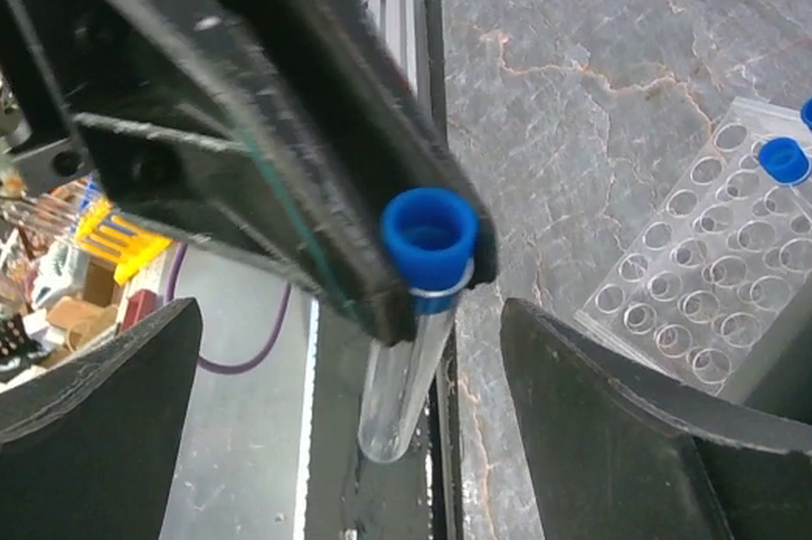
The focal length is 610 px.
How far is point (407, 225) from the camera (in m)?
0.084
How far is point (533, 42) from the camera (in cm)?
47.0
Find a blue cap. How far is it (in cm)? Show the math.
Location: (784, 160)
Opposite edges: (770, 140), (798, 182)
Span in the image = sqrt((798 - 770)^2 + (182 - 140)^2) = 50 px
Physical span: about 1.8 cm
Depth = focal length * physical span / span in the image = 610 * 1.8 / 50 = 22.0 cm
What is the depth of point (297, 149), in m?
0.085
